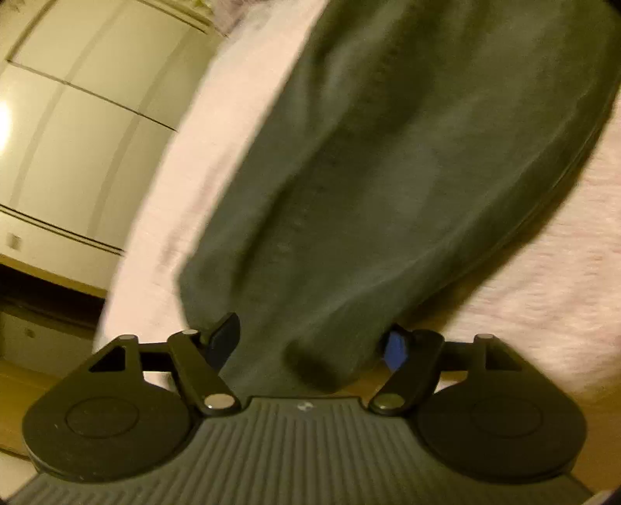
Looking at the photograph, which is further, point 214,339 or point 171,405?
point 214,339

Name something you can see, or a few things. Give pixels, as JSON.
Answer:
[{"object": "pale pink blanket", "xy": [563, 272]}]

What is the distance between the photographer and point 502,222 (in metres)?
0.093

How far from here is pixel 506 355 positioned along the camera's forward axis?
7.1 centimetres

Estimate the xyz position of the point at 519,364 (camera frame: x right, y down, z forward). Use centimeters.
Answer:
(6.3, 3.1, 6.5)

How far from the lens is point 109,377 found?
59 millimetres

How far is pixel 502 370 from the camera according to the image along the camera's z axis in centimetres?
6.8

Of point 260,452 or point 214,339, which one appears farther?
point 214,339

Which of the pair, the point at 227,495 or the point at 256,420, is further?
the point at 256,420

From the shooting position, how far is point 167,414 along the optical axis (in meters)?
0.051

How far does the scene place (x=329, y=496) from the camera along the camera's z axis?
0.036 meters

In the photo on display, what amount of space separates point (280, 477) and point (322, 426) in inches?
0.64

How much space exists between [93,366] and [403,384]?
89 millimetres

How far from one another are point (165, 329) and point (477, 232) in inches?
13.91

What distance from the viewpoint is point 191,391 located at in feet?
0.208

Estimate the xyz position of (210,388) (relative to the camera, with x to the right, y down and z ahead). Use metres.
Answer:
(-0.025, 0.032, 0.065)

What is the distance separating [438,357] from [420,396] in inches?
0.82

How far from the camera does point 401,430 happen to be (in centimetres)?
5.1
